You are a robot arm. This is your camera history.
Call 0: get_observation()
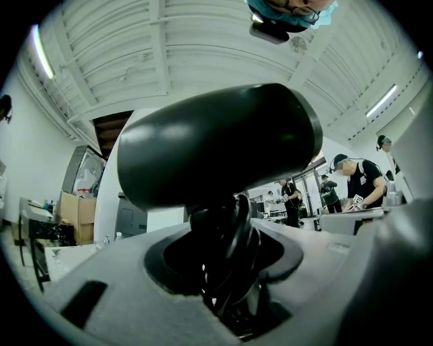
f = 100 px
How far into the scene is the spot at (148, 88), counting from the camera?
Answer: ~113.1 centimetres.
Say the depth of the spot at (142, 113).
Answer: ~128.5 centimetres.
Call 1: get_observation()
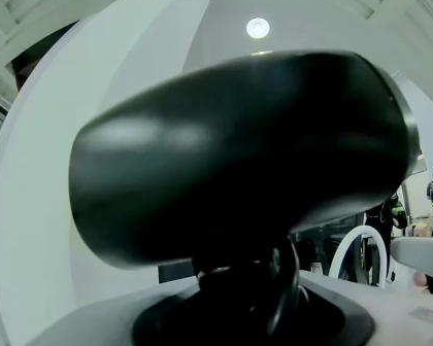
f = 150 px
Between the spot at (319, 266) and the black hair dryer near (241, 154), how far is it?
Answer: ~82.2 centimetres.
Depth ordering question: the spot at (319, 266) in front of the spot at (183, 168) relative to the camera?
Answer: No.
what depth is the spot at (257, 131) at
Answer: ~5.2 centimetres.
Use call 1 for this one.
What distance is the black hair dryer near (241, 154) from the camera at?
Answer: ~5.4 centimetres.
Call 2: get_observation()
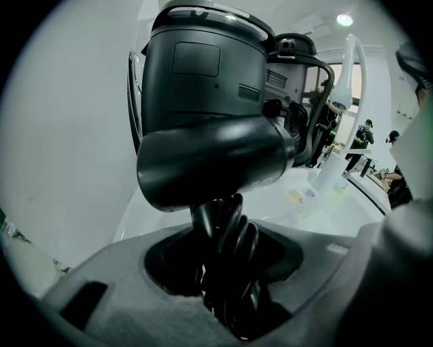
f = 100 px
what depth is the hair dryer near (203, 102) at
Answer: ~31.7 centimetres.
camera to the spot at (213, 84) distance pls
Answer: ~29.2 centimetres.
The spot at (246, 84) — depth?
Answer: ~32.2 centimetres.
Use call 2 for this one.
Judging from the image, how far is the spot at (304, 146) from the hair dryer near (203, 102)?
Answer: ~63.6 centimetres.
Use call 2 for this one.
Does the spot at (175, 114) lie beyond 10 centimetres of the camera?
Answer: Yes.
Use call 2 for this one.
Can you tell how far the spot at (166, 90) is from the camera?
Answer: ~26.9 centimetres.
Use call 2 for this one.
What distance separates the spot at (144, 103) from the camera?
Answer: ~27.9 centimetres.
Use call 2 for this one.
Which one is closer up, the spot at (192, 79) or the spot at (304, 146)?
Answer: The spot at (192, 79).
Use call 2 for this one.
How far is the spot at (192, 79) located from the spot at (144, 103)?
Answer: ~19.0 centimetres.
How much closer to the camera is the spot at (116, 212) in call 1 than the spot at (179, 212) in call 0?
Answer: 64.7 centimetres.
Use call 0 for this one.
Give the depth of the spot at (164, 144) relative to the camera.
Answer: ~5.9 centimetres.
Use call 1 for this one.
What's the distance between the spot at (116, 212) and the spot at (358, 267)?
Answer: ~91.1 centimetres.
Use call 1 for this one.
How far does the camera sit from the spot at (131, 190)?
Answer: ~6.0 centimetres.
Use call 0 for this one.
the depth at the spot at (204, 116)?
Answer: ~5.7 centimetres.
